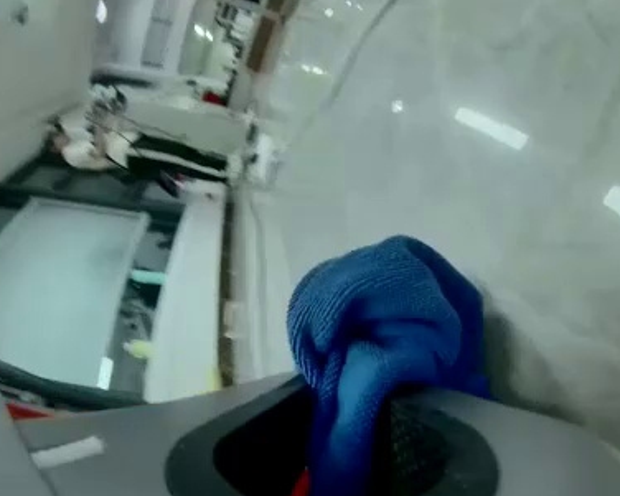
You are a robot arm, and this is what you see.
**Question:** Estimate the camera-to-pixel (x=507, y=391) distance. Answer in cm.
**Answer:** 9.0 centimeters

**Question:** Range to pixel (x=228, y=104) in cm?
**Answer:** 317.6 centimeters

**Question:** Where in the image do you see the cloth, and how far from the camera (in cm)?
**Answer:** (x=388, y=323), 6.7 centimeters

